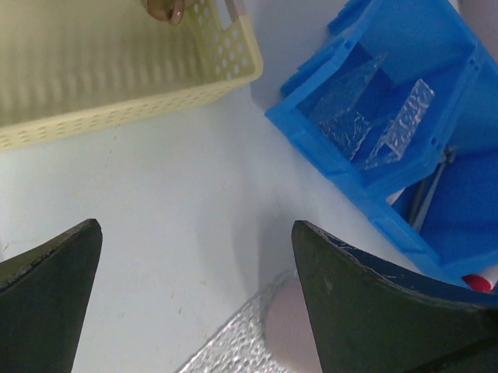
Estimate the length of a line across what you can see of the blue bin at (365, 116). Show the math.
Real size ≈ 24.8 cm
Opposite edges: (356, 203), (496, 63)
Size in pixels = √((496 − 356)² + (203 − 63)²) = 198 px
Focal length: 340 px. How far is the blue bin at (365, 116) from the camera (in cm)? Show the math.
Distance = focal length × real size ÷ size in pixels = 340 × 24.8 ÷ 198 = 42.6 cm
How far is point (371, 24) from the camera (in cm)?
45.6
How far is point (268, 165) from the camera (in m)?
0.41
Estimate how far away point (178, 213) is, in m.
0.36
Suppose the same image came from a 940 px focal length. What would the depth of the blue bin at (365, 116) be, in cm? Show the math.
Distance = focal length × real size ÷ size in pixels = 940 × 24.8 ÷ 198 = 117.7 cm
